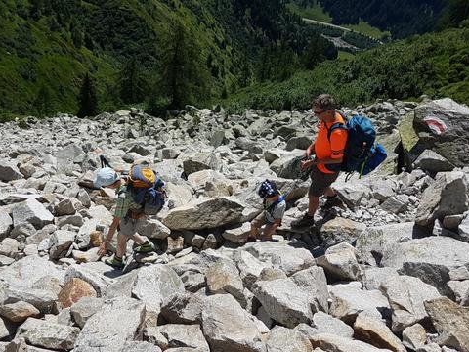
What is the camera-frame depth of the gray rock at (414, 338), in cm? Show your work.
Opposite edges: (402, 343), (425, 331)
Real size across the view ≈ 29.3 cm
Size in the image = sqrt((425 - 402)^2 + (343 - 331)^2) = 26 px
Focal length ≈ 390 px
Distance = focal length * real size / size in the image = 390 * 29.3 / 26 = 439.5 cm
